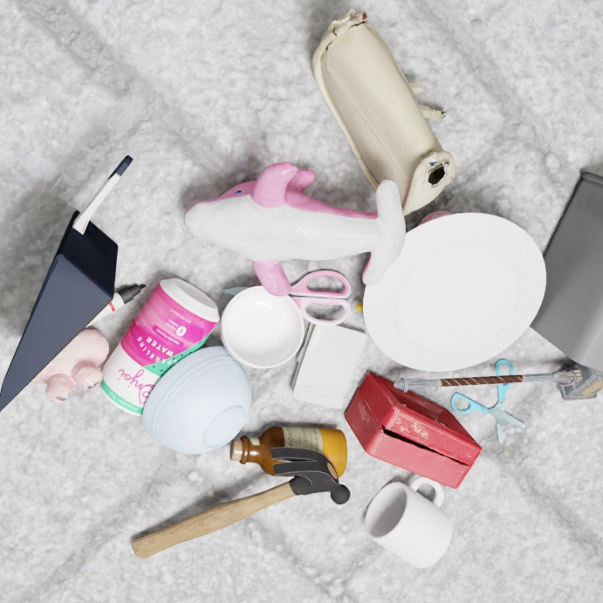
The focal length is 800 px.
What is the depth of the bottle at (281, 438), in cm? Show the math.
Opposite edges: (229, 450), (347, 453)
Actual span ≈ 16.1 cm
Span in the image = √((347 − 229)² + (453 − 450)²) = 118 px
Distance from the camera = focal length × actual span ÷ span in the image = 800 × 16.1 ÷ 118 = 109.2 cm
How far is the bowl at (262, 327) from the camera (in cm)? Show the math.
Opposite edges: (219, 328), (305, 328)
Actual span ≈ 10.9 cm
Span in the image = 305 − 219 = 86 px
Distance from the camera = focal length × actual span ÷ span in the image = 800 × 10.9 ÷ 86 = 101.4 cm
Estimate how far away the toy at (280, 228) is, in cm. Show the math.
Opposite edges: (185, 227), (401, 199)
Actual span ≈ 26.4 cm
Span in the image = √((401 − 185)² + (227 − 199)²) = 218 px
Distance from the camera = focal length × actual span ÷ span in the image = 800 × 26.4 ÷ 218 = 96.9 cm
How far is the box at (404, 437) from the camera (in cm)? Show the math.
Opposite edges: (349, 402), (473, 464)
Actual span ≈ 18.9 cm
Span in the image = √((473 − 349)² + (464 − 402)²) = 139 px
Distance from the camera = focal length × actual span ÷ span in the image = 800 × 18.9 ÷ 139 = 108.8 cm
